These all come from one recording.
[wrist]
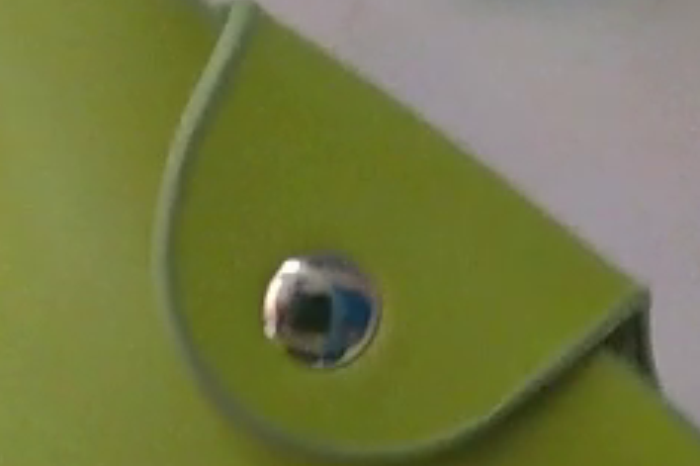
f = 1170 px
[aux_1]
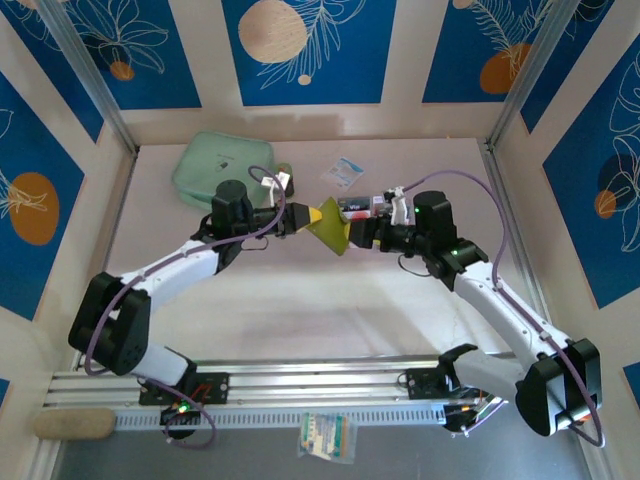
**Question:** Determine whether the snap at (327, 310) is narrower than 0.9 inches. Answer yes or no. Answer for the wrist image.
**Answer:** Yes

